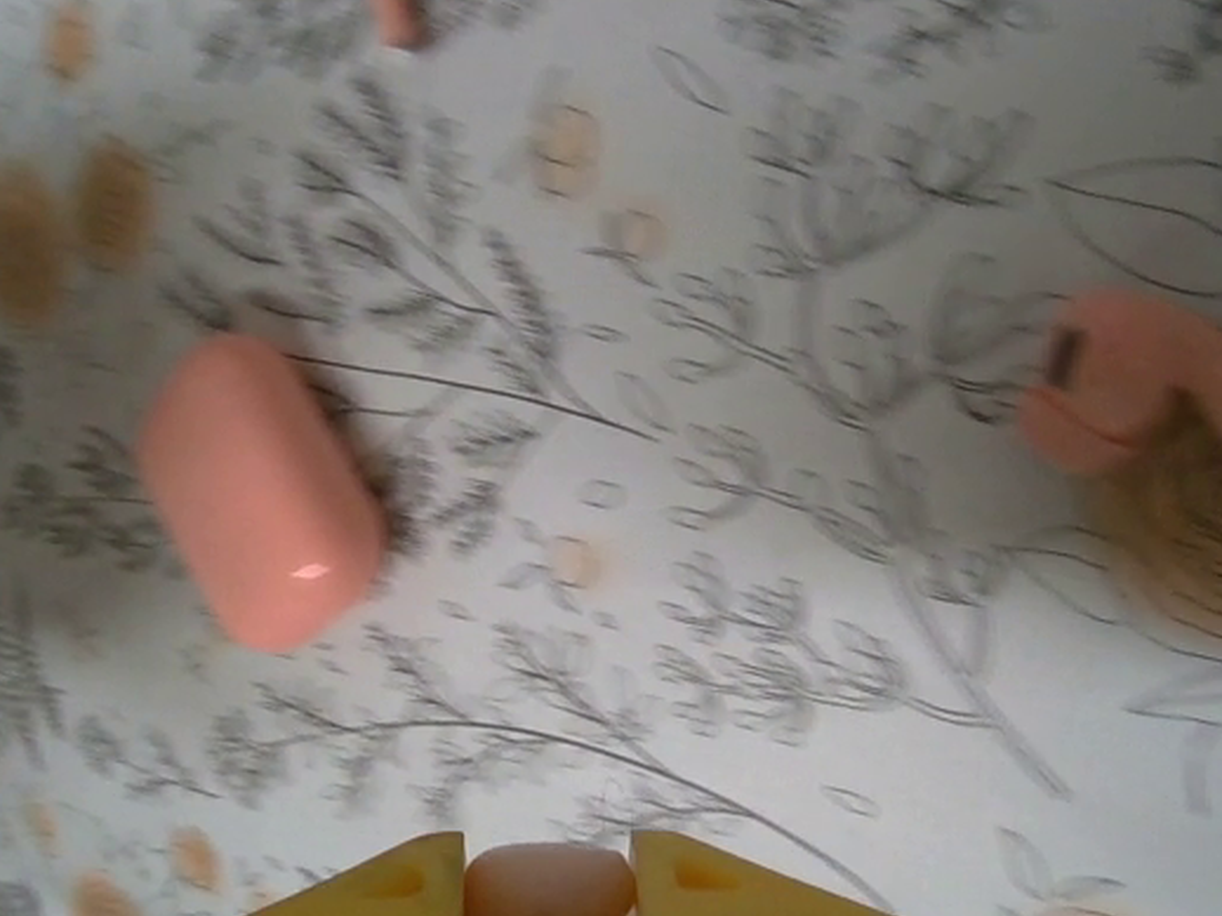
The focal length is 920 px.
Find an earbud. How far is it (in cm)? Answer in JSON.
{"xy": [1128, 352], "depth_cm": 10.0}
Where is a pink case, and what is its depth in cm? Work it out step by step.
Location: (264, 505)
Edges: (179, 364), (331, 618)
Size in pixels = √((331 - 179)² + (618 - 364)²) = 296 px
True size ≈ 5.8 cm
Distance = focal length · true size / size in pixels = 920 · 5.8 / 296 = 18.0 cm
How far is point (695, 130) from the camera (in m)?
0.135
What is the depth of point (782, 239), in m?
0.131
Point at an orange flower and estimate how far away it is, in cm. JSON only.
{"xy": [191, 853], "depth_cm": 23.7}
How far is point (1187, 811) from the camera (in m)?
0.116
